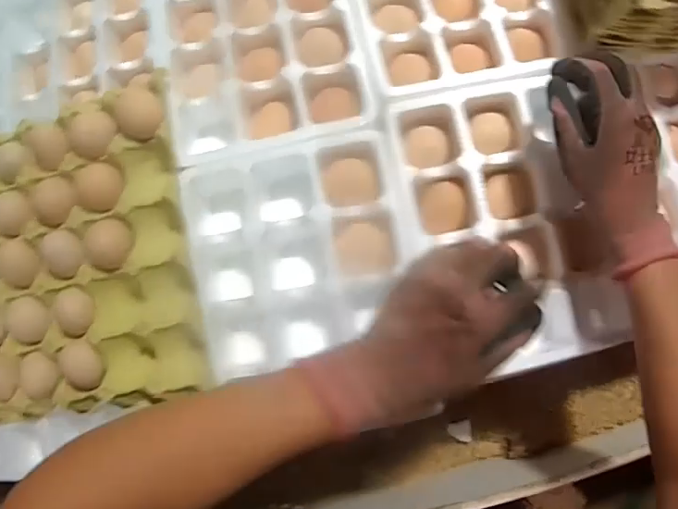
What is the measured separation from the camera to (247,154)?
477 millimetres

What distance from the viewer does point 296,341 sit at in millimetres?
515

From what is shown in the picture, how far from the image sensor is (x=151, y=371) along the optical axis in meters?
0.444

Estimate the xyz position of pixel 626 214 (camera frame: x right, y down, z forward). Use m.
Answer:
(0.196, -0.023, 0.352)

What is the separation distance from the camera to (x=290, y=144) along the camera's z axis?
1.548 ft

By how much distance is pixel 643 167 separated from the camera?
350 millimetres

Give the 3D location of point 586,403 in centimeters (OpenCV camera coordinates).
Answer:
(29.9, 19.1, 63.7)

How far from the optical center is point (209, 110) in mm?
528

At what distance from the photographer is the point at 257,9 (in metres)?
0.542

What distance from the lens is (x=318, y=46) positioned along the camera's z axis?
0.506m

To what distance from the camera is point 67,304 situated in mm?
438

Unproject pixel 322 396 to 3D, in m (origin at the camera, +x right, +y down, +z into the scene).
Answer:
(-0.010, 0.084, 0.328)
